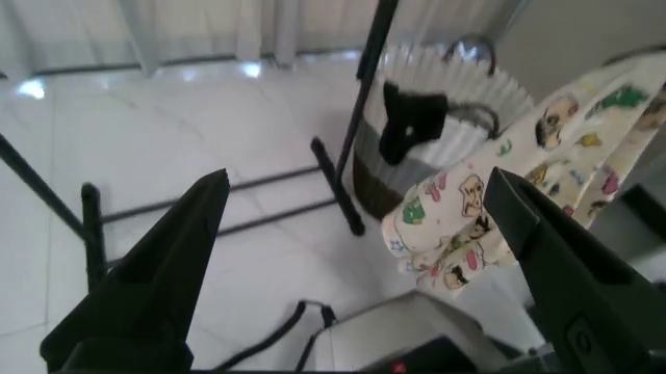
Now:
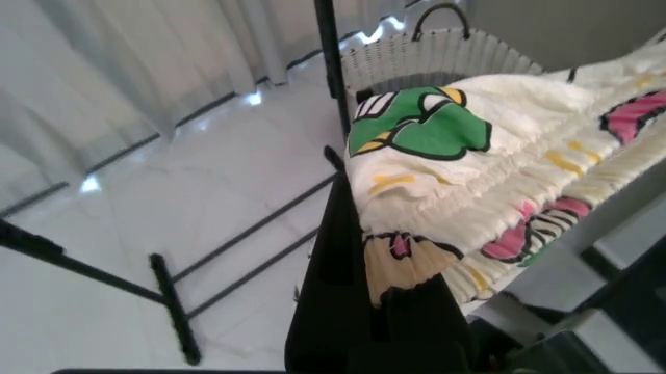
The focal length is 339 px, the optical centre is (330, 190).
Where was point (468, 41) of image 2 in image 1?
[490, 78]
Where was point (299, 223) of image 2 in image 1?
[265, 203]
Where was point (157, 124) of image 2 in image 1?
[142, 53]
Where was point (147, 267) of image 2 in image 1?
[77, 195]
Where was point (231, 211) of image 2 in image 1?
[195, 168]
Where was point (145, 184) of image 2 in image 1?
[103, 110]
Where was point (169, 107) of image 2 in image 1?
[161, 42]
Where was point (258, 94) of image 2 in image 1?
[258, 67]
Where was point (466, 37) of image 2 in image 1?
[490, 74]
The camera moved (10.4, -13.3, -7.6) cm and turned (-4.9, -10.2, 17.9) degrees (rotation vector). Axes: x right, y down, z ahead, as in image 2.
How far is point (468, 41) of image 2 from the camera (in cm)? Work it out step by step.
In image 1: (490, 78)
Lens distortion: small
With the camera's turn undone = (490, 78) rotated by (4.9, 10.2, -17.9) degrees = (524, -29)
Disparity in y = -29 − 41 = -70 px
Pixels from centre = -29 − 190 = -219 px
Depth = (focal length × move down − pixels from centre × move ahead) / disparity = (339 × (-13.3) − (-219) × (-7.6)) / (-70) = (-4508.7 − 1664.4) / (-70) = -6173.1 / (-70) = 88.2 cm
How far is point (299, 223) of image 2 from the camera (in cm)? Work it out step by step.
In image 1: (265, 203)
Lens distortion: small
With the camera's turn undone = (265, 203) rotated by (4.9, 10.2, -17.9) degrees = (328, 184)
Disparity in y = 184 − 223 = -39 px
Pixels from centre = 184 − 190 = -6 px
Depth = (focal length × move down − pixels from centre × move ahead) / disparity = (339 × (-13.3) − (-6) × (-7.6)) / (-39) = (-4508.7 − 45.6) / (-39) = -4554.3 / (-39) = 116.8 cm
